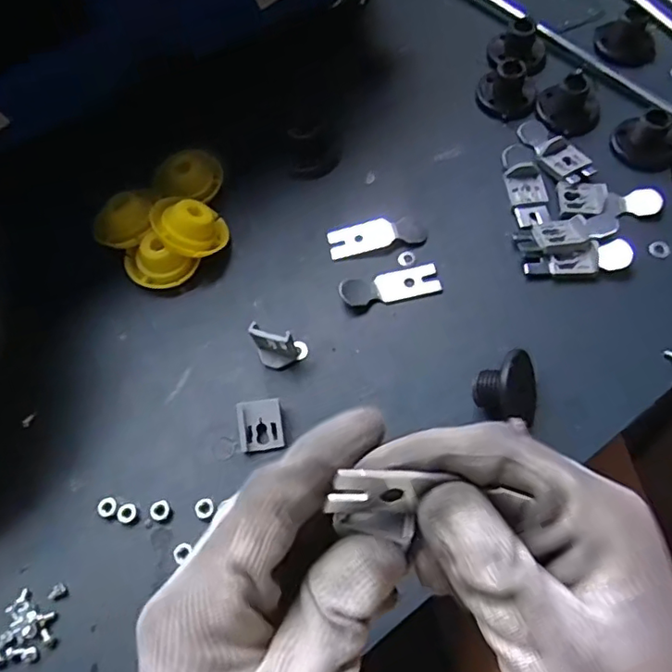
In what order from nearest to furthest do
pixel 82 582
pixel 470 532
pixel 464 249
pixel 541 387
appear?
pixel 470 532 < pixel 82 582 < pixel 541 387 < pixel 464 249

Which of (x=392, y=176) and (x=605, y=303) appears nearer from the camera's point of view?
(x=605, y=303)

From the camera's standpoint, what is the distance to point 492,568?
15.9 centimetres

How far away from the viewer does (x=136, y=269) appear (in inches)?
14.77

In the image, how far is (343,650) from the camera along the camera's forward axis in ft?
0.540

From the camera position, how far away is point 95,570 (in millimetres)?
304

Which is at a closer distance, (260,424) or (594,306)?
(260,424)

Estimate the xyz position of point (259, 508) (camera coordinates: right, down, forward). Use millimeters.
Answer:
(-22, 49, 165)

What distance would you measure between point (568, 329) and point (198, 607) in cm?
27.9

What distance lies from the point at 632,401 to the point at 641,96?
23.4cm

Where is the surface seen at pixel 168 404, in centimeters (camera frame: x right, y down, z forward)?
(-10.0, 4.0, 34.2)

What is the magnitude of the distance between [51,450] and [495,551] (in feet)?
0.896

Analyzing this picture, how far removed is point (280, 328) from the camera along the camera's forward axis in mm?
358

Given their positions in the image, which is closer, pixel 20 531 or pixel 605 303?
pixel 20 531

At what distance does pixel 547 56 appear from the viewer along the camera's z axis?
1.454 feet

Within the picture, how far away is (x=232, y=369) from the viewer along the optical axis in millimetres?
347

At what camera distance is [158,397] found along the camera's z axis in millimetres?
344

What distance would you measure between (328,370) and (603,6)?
1.233ft

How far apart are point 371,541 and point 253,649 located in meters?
0.044

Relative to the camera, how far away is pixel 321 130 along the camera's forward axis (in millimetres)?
420

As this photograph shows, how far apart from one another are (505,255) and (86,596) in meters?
0.311

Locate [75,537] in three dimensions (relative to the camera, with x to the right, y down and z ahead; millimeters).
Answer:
(-141, 109, 311)

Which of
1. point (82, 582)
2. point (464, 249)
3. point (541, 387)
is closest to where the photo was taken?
point (82, 582)
